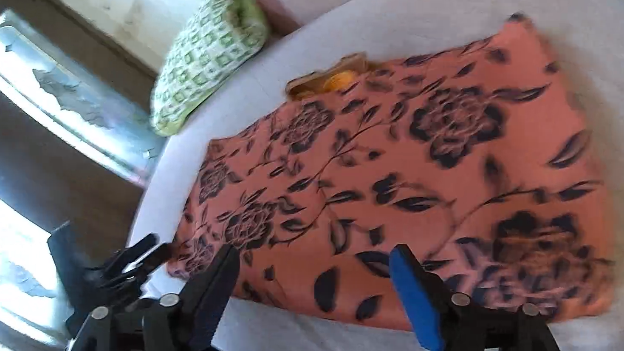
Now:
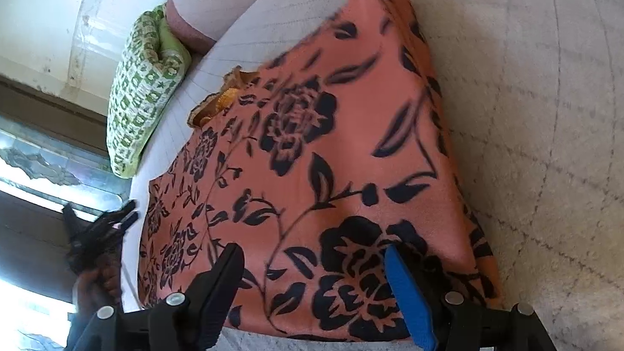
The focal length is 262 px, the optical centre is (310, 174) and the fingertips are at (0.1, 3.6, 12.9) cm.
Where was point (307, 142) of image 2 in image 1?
[474, 143]
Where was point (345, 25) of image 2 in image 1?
[502, 52]
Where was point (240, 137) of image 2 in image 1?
[376, 121]
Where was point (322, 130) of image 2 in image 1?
[492, 135]
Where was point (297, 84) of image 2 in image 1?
[453, 88]
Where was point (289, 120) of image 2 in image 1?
[450, 119]
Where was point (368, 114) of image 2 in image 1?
[539, 132]
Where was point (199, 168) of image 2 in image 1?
[302, 140]
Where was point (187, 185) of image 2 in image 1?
[277, 154]
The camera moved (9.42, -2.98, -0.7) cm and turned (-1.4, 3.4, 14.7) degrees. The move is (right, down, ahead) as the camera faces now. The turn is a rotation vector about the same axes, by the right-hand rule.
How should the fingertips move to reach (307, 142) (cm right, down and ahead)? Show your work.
Same point in image 1: (474, 143)
Lens distortion: too large to triangulate
Depth by eye: about 16.3 cm
Right of the camera = (x - centre x) * depth / focal length = (307 - 310) * 16.3 / 262 = -0.2 cm
Down from the camera = (y - centre y) * depth / focal length = (142 - 174) * 16.3 / 262 = -2.0 cm
Offset = (right, down, depth) - fingertips = (-0.2, -2.0, 16.3) - (0.1, 3.6, 12.9) = (-0.3, -5.6, 3.4) cm
Would closing now pinch that exact spot? no
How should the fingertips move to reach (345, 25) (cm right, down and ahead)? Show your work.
Same point in image 1: (502, 52)
Lens distortion: too large to triangulate
Depth by eye: about 17.5 cm
Right of the camera: about 2.7 cm
Down from the camera: about -11.4 cm
Offset = (right, down, depth) - fingertips = (2.7, -11.4, 17.5) - (0.1, 3.6, 12.9) = (2.6, -15.0, 4.6) cm
Would closing now pinch that exact spot? no
